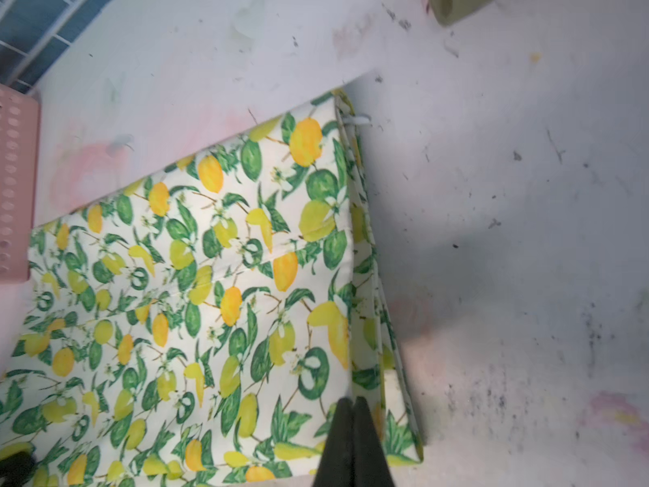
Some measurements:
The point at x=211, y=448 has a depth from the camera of 15.5 cm.
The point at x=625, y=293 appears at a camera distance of 10.1 cm.
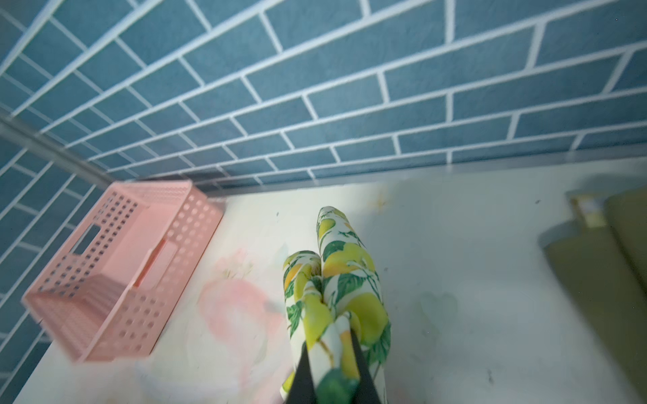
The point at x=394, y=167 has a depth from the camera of 34.4 cm.
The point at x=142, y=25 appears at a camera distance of 24.4 cm.
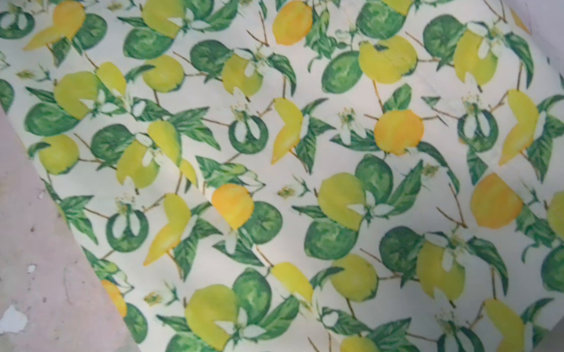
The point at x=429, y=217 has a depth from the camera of 14.8 cm.
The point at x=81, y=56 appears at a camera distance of 21.5 cm.
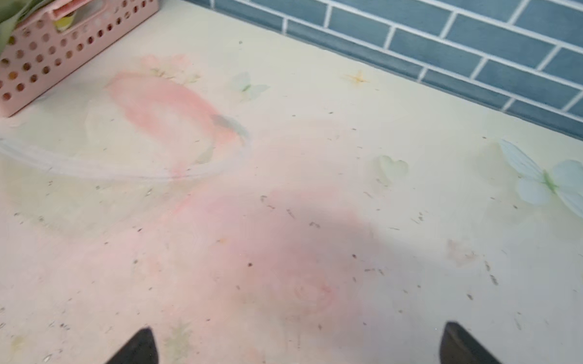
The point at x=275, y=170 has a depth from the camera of 34.7 cm.
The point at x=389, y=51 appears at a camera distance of 46.1 cm.
